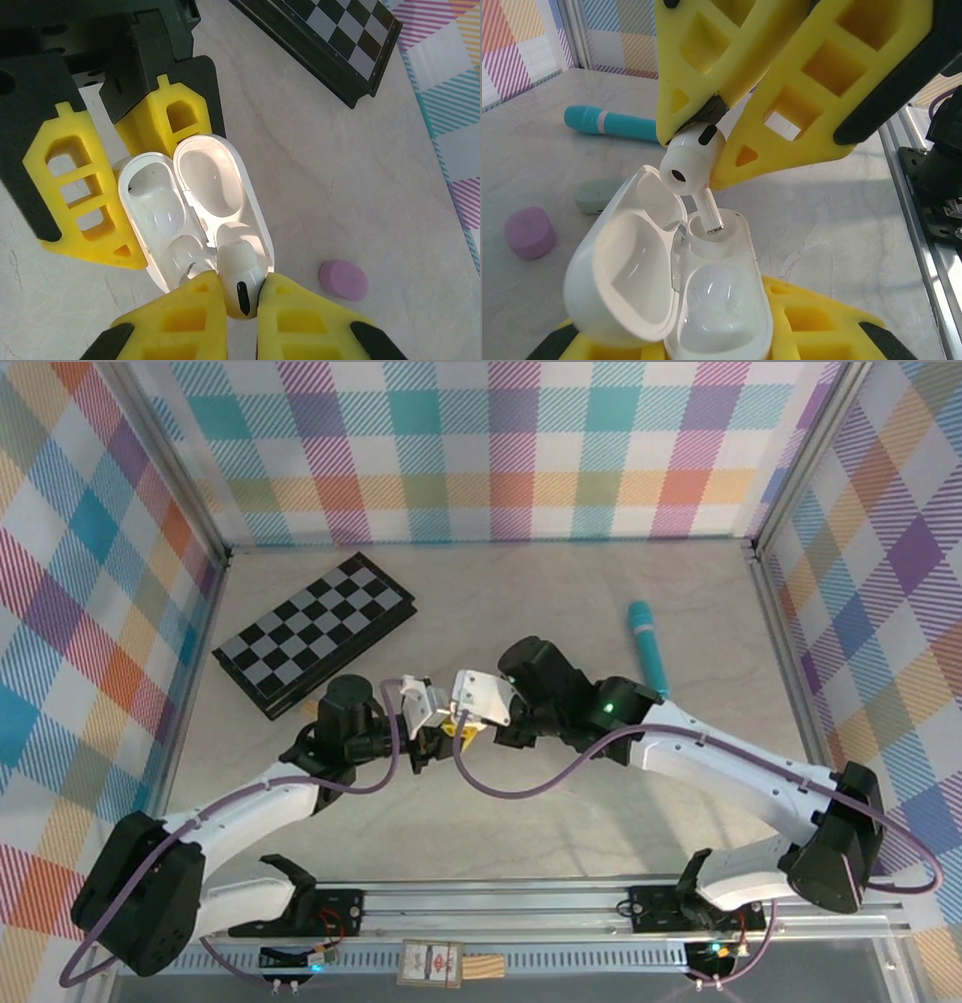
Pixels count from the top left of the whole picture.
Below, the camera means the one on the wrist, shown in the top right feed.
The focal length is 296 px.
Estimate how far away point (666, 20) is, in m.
0.07
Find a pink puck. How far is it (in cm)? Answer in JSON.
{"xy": [529, 233], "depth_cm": 29.6}
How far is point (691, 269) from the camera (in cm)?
8.0
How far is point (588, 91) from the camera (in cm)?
62.5
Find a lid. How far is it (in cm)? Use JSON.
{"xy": [621, 278], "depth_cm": 6.3}
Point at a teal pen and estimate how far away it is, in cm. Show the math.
Position in the image: (610, 122)
Opposite edges: (610, 135), (612, 112)
Apparent size = √((612 - 610)² + (135 - 112)²) = 23 px
Real size ≈ 3.7 cm
Depth = focal length · real size / apparent size = 296 · 3.7 / 23 = 47.6 cm
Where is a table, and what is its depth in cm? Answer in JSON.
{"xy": [842, 217], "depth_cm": 36.3}
